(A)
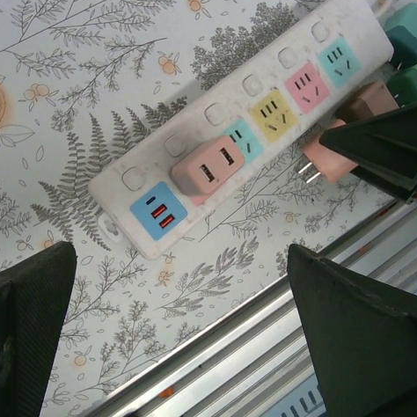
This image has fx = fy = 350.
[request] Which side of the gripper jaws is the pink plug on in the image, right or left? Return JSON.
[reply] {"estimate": "right"}
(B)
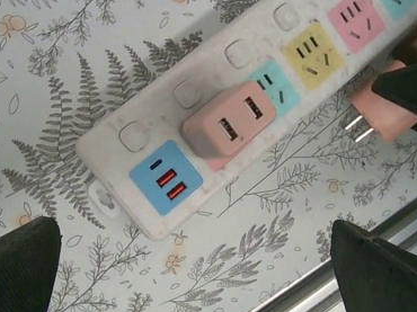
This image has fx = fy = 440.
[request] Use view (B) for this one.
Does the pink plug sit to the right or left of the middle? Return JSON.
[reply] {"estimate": "right"}
